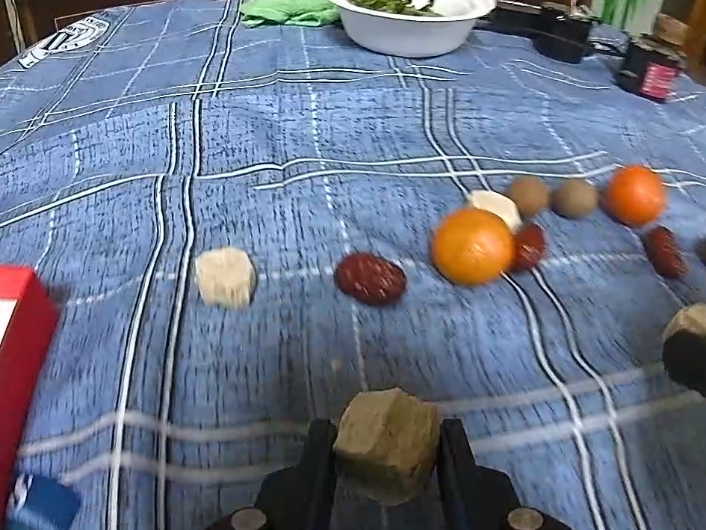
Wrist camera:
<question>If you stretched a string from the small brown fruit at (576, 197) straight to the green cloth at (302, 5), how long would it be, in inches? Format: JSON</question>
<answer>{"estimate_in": 14.5}</answer>
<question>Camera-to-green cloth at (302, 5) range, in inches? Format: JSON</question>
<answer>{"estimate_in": 15.5}</answer>
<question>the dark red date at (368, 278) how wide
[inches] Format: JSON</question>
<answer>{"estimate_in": 0.7}</answer>
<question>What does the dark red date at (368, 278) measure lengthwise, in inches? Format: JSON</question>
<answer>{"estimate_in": 1.0}</answer>
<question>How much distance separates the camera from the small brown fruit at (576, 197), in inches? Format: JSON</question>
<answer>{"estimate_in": 8.2}</answer>
